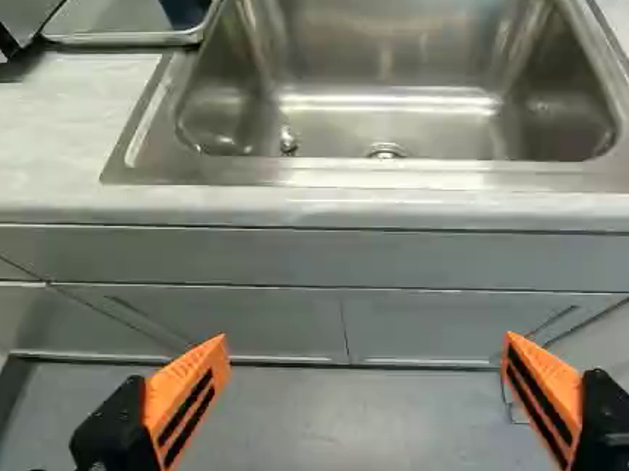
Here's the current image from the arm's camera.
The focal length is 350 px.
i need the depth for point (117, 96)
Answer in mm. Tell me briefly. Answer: 491 mm, roughly.
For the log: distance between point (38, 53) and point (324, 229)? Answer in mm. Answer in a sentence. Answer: I'd say 505 mm.
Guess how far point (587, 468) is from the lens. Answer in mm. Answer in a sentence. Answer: I'd estimate 97 mm.
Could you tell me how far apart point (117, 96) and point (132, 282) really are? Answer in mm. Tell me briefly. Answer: Somewhere around 248 mm.
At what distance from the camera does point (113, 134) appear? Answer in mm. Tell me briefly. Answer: Roughly 453 mm.
